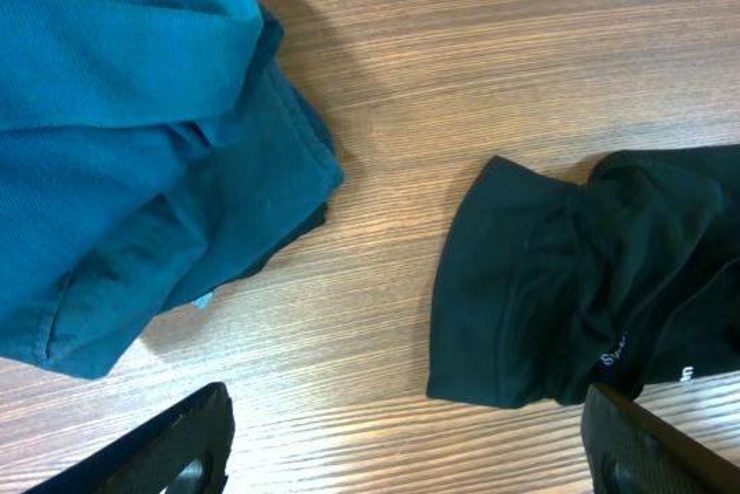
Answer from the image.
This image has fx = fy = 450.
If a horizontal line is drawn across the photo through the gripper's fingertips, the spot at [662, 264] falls above it.
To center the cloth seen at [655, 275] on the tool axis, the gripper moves 17 centimeters to the right and 8 centimeters down.
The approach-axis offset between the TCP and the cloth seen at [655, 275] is 21 centimeters.
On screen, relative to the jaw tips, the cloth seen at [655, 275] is higher.
